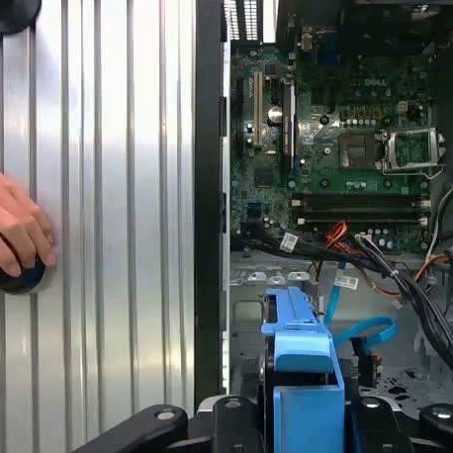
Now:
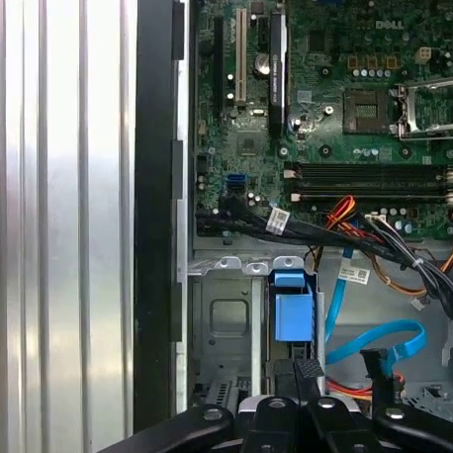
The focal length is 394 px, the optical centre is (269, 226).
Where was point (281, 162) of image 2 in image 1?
[289, 193]
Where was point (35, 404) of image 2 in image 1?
[93, 384]
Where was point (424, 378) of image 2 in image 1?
[402, 363]
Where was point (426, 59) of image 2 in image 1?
[404, 111]
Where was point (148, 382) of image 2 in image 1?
[204, 358]
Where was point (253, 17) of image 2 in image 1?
[267, 78]
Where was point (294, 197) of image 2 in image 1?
[300, 221]
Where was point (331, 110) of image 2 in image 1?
[329, 151]
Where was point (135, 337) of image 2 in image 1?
[195, 328]
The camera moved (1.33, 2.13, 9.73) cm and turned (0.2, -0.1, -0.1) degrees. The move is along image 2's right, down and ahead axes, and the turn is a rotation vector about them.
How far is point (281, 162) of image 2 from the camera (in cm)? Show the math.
Same point in image 1: (289, 193)
Lens distortion: small
Without the rotation = (289, 193) rotated by (-0.2, 0.1, 0.1) degrees = (290, 194)
Shift in y = 194 − 162 = 32 px
Pixels from centre = 194 − 226 = -32 px
Depth = (focal length × move down − pixels from centre × move ahead) / shift = (394 × 2.13 − (-32) × 9.73) / 32 = (839.22 − (-311.36)) / 32 = 1150.58 / 32 = 36.0 cm
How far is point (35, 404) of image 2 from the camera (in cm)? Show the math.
Same point in image 1: (93, 384)
Lens distortion: small
Without the rotation = (93, 384) rotated by (-0.2, 0.1, 0.1) degrees = (93, 385)
Shift in x = 93 − 35 = 58 px
Pixels from centre = 93 − 269 = -176 px
Depth = (focal length × move right − pixels from centre × move ahead) / shift = (394 × 1.33 − (-176) × 9.73) / 58 = (524.02 − (-1712.48)) / 58 = 2236.5 / 58 = 38.6 cm
